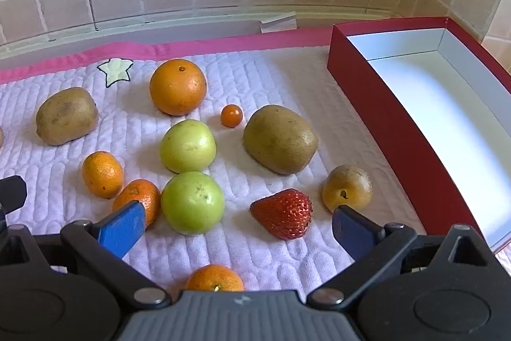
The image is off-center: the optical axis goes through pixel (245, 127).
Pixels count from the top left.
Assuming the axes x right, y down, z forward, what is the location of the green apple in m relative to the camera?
(-0.034, 0.051, 0.211)
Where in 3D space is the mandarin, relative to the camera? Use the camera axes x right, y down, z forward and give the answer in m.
(-0.017, 0.099, 0.186)
